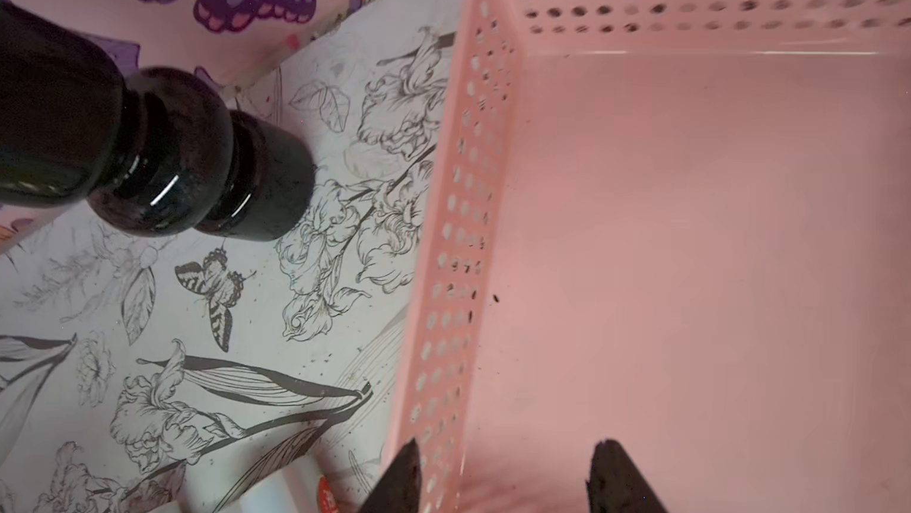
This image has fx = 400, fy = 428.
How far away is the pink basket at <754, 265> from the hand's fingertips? ~7.7 in
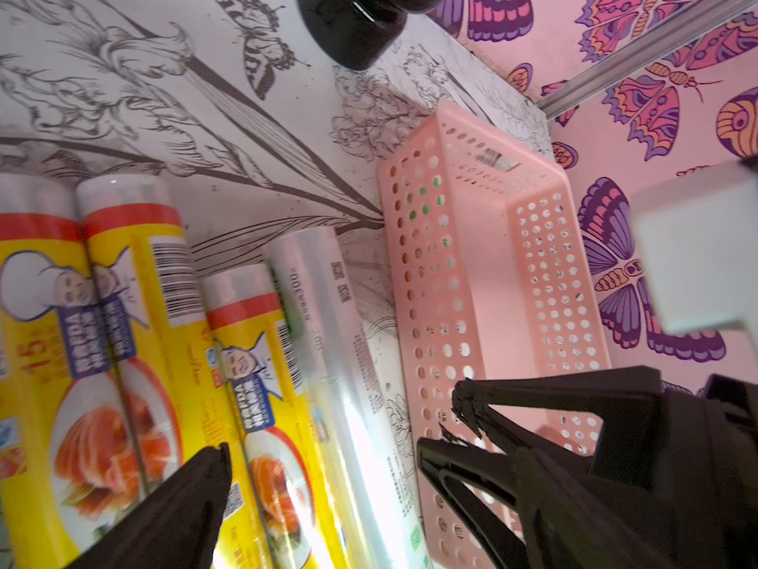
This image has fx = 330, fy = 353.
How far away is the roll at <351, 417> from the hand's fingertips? ~3.9 in
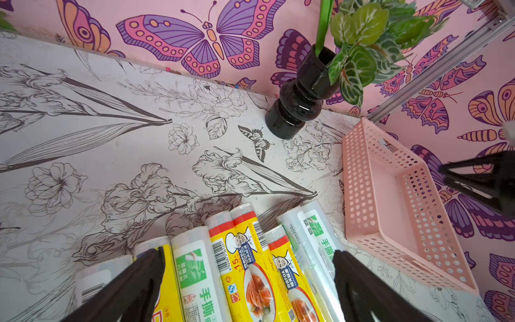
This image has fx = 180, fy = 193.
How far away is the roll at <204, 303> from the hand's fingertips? ~5.8 in
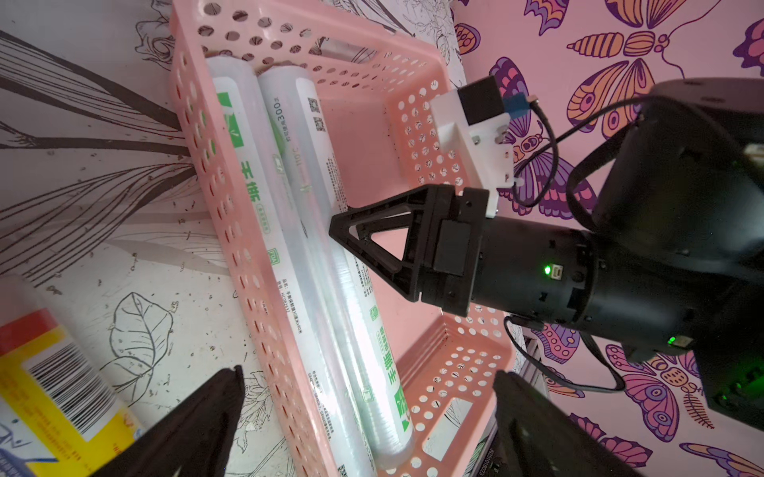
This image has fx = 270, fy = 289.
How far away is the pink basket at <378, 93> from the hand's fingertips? ~11.4 in
